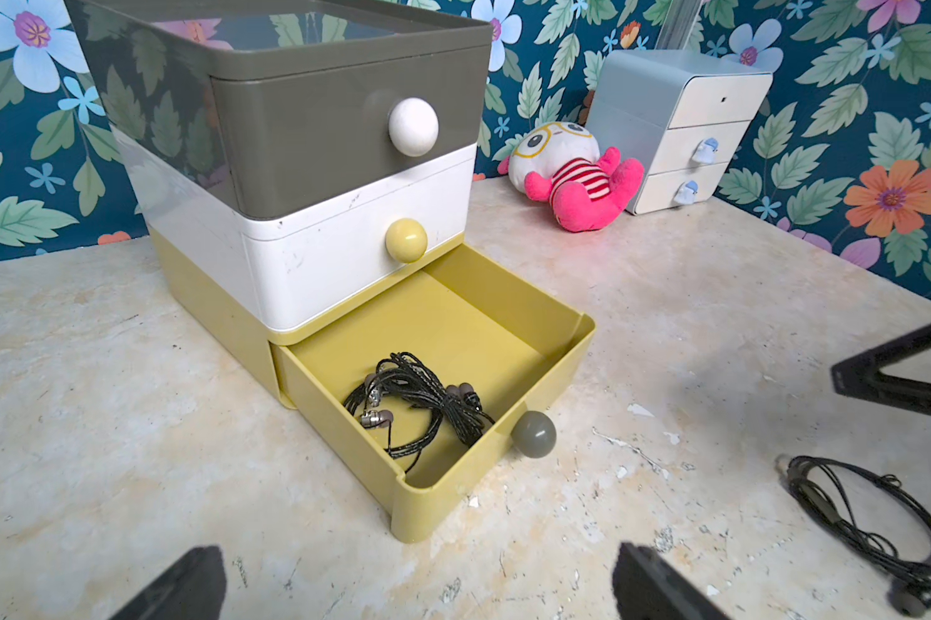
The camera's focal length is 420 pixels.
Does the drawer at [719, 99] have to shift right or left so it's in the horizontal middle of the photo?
left
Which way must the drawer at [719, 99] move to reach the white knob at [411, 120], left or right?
left
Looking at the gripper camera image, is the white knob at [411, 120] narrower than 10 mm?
No
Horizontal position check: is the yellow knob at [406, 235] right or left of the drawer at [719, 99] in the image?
left
